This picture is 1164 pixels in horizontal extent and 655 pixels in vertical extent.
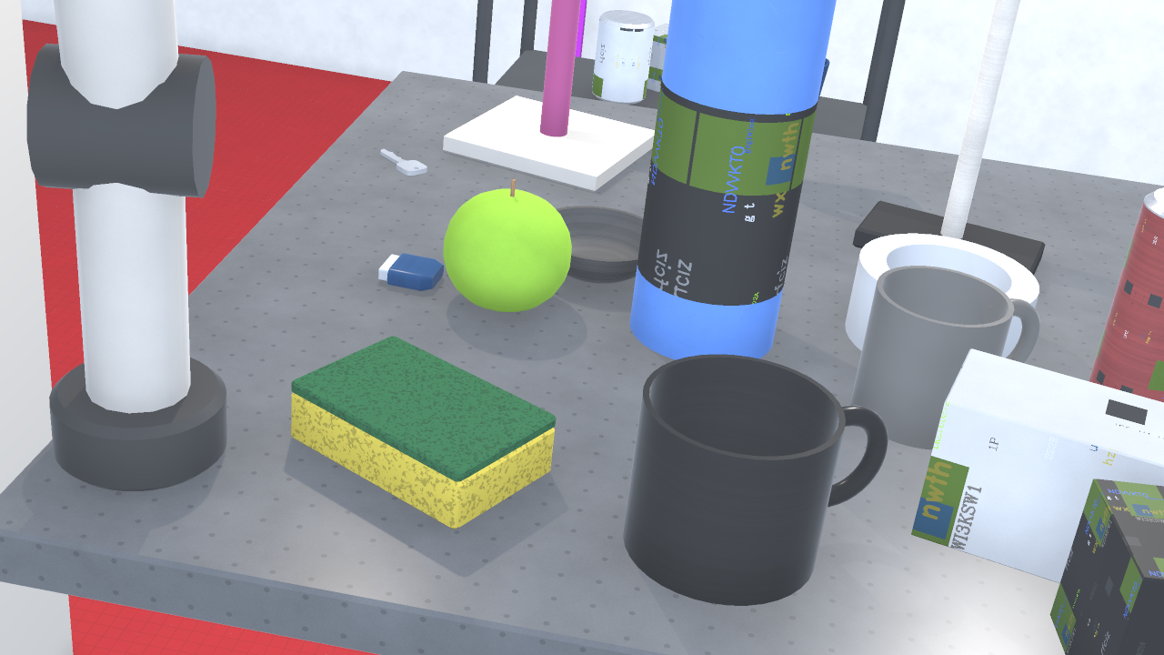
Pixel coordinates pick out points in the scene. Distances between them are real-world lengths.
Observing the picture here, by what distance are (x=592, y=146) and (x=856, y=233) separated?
0.216m

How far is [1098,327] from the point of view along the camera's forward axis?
939 mm

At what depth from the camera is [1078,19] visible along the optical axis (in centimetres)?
316.1

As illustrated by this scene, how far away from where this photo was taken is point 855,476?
0.693 metres

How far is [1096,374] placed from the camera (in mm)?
824

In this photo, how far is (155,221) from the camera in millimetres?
630

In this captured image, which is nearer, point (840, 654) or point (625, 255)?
point (840, 654)

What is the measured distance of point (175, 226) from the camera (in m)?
0.642

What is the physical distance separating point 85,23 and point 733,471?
0.322m

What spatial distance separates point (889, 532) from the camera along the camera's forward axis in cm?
70.7

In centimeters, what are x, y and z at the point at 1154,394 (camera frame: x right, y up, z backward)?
(31.9, -3.7, -80.1)

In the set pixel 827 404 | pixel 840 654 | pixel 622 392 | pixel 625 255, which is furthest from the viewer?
pixel 625 255

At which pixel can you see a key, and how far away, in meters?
(405, 165), 1.057 meters

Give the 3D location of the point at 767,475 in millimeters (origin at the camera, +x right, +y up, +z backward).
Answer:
(79, -63, -612)

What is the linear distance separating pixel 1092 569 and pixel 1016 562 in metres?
0.075

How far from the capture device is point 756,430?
2.300 feet

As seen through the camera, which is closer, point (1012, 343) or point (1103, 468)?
point (1103, 468)

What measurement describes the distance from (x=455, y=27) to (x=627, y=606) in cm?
297.5
